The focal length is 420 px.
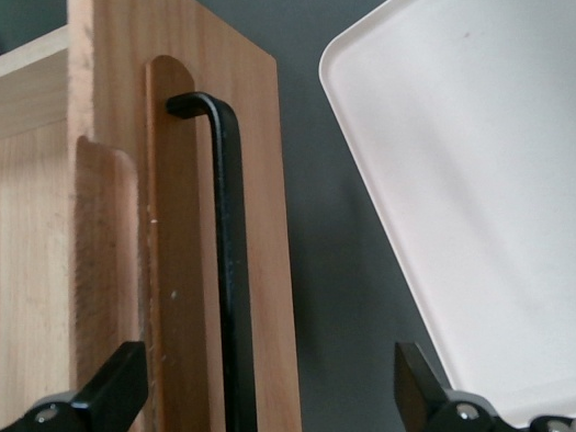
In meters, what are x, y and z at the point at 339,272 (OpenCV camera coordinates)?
(0.051, 0.056, 0.421)

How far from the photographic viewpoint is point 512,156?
13.53 inches

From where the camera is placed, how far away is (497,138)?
35.0 cm

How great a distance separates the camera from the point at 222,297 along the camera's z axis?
0.158m

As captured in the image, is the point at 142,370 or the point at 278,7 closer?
the point at 142,370

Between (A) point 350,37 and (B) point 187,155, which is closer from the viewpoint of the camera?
(B) point 187,155

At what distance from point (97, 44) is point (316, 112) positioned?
306 mm

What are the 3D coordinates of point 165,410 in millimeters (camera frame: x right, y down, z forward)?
(-46, 73, 160)

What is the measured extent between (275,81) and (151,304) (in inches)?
6.63

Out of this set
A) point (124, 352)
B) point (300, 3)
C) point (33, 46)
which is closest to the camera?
point (124, 352)

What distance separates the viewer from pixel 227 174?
0.162 m

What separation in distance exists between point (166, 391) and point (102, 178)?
0.278 feet

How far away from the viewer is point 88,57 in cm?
15.3

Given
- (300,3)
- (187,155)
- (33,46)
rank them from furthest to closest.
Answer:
(300,3) → (33,46) → (187,155)

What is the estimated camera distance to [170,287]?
6.66 inches

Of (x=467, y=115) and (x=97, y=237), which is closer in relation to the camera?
(x=97, y=237)

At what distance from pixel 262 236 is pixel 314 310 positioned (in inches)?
8.51

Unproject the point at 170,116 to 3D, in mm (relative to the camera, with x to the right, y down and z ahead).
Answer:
(-49, -42, 177)

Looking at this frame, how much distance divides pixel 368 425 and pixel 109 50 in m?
0.384

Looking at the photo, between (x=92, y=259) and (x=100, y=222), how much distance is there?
14 mm

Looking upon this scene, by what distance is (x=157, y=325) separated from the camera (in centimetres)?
16.2

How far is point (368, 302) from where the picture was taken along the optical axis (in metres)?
0.405

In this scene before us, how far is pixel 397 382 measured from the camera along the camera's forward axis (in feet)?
0.433
